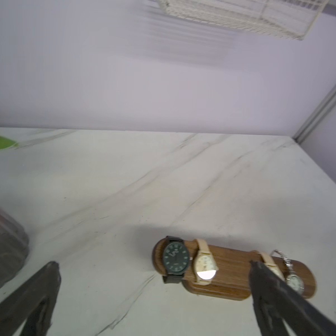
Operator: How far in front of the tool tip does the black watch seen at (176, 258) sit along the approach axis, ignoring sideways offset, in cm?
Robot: Roughly 12cm.
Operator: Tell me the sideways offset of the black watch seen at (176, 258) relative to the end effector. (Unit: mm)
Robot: Something like 27mm right.
